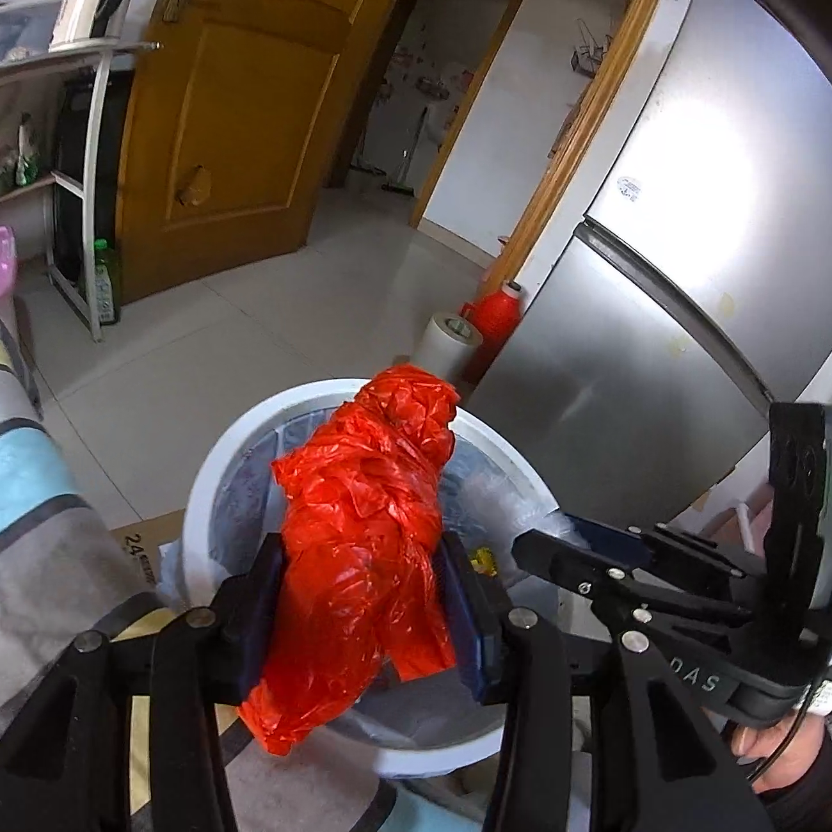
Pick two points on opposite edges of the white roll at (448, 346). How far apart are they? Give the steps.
True size ≈ 12.1 cm
Endpoints: (423, 333), (470, 358)
Size in the image = √((470 - 423)² + (358 - 333)²) = 53 px
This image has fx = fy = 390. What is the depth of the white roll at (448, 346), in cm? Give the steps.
Depth = focal length × true size / size in the image = 390 × 12.1 / 53 = 89.0 cm
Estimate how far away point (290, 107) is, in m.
0.858
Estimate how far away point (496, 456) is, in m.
0.278
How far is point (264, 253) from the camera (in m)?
1.272
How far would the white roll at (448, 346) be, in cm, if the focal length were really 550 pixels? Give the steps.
Depth = focal length × true size / size in the image = 550 × 12.1 / 53 = 125.6 cm
